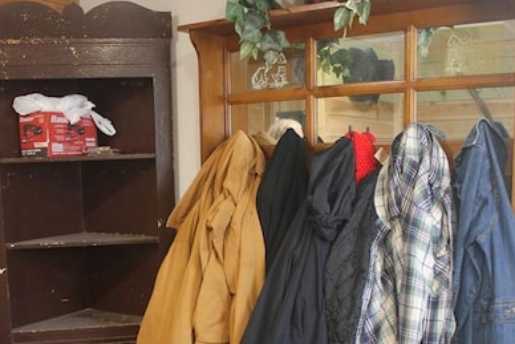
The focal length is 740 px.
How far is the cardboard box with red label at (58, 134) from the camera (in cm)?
260.4
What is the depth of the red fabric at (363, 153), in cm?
208.8
